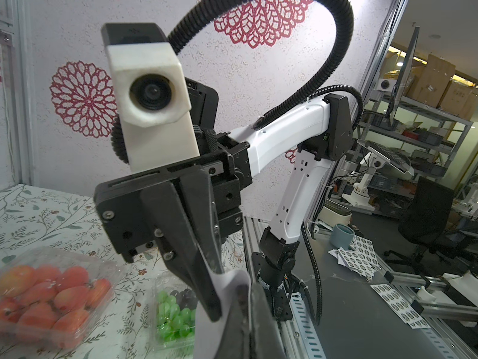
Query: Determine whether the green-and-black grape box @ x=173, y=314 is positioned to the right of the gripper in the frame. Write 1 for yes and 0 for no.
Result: 0
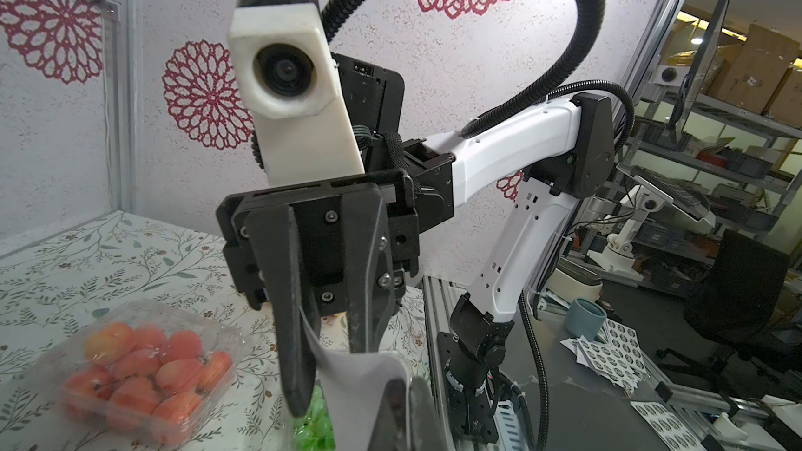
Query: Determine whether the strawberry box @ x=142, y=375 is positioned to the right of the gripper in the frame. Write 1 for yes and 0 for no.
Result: 0
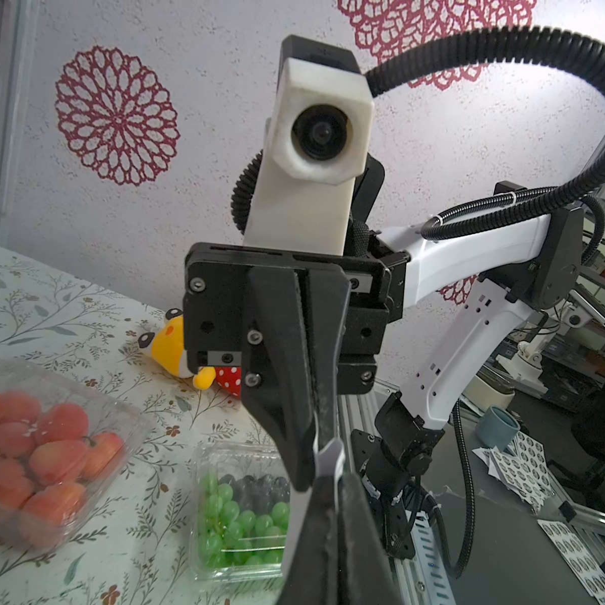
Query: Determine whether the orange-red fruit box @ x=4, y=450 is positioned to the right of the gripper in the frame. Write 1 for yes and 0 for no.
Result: 0
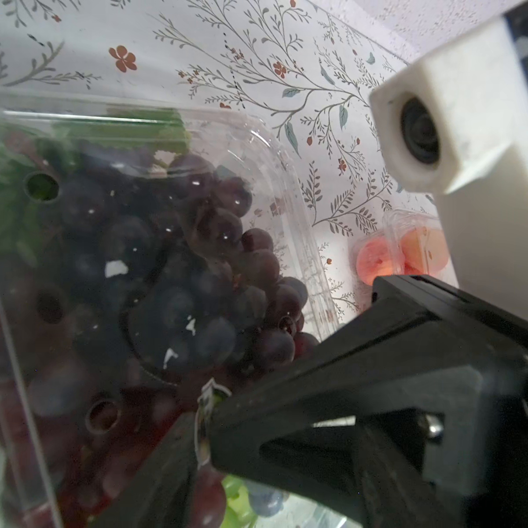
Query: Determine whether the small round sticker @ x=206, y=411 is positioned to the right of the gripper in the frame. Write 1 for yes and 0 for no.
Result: 0
